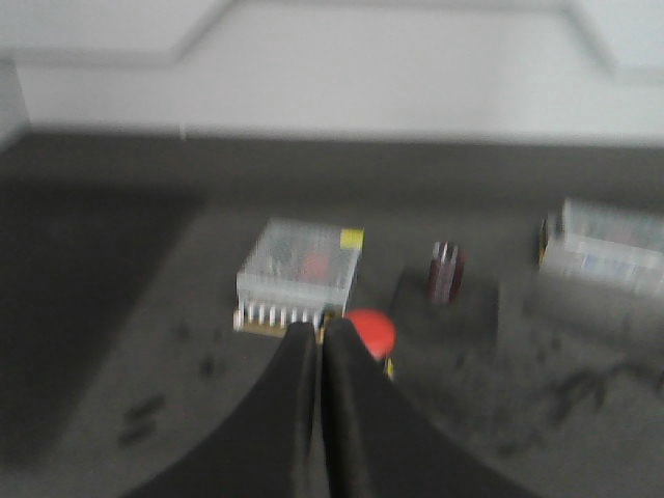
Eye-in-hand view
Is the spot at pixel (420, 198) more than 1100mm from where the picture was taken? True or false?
false

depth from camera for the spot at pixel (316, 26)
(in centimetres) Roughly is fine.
81cm

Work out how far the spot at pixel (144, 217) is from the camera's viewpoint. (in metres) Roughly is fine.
0.62m

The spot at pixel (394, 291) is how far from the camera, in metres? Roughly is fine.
0.50m

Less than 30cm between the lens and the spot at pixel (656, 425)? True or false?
false

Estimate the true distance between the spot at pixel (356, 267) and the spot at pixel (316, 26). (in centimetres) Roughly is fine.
48cm

